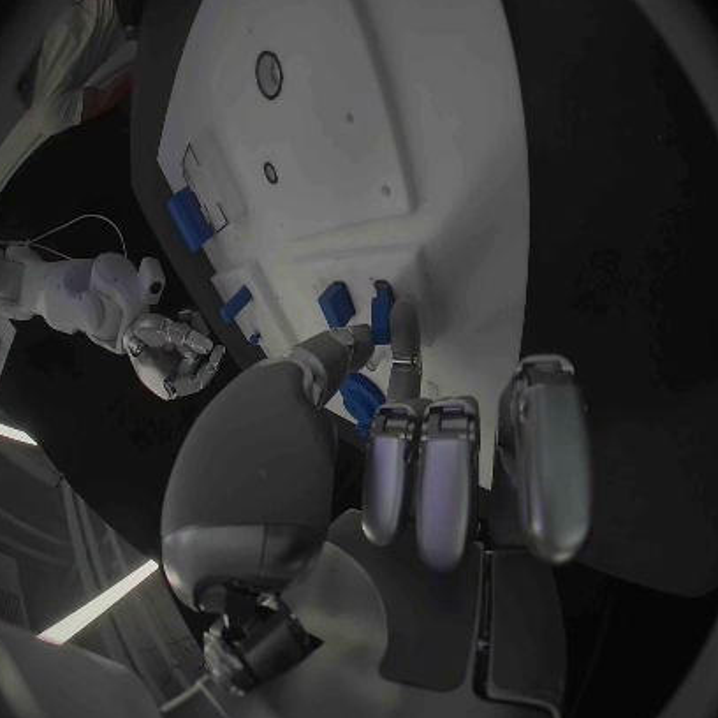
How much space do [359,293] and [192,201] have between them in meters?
0.238

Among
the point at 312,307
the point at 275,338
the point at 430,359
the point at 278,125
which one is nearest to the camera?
the point at 278,125

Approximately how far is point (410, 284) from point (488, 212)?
51mm

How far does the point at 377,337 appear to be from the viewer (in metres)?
0.133

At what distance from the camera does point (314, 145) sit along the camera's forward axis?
107 millimetres

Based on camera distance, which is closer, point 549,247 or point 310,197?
point 549,247

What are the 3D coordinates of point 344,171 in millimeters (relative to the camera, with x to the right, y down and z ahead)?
(-7, -76, 108)

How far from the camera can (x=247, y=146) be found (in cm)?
13.2

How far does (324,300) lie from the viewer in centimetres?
15.5

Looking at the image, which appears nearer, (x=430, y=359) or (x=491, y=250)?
(x=491, y=250)

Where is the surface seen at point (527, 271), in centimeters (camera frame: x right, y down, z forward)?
(7.5, -3.2, 9.1)

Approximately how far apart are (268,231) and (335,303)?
0.092 meters

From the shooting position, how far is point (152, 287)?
0.295m

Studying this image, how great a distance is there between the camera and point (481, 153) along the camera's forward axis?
7.5cm

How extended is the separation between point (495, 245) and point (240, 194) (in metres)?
0.200

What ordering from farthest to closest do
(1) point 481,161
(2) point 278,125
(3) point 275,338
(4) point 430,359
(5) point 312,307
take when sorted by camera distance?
(3) point 275,338
(5) point 312,307
(4) point 430,359
(2) point 278,125
(1) point 481,161

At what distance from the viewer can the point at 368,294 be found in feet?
0.495

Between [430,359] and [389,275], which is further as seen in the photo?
[430,359]

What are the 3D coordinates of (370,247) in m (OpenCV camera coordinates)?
(0.007, -0.053, 0.137)

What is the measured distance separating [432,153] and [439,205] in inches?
0.76

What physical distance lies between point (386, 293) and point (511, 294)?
0.218 feet

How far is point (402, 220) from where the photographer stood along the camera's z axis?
0.381 ft

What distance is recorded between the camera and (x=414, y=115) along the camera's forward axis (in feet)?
0.265
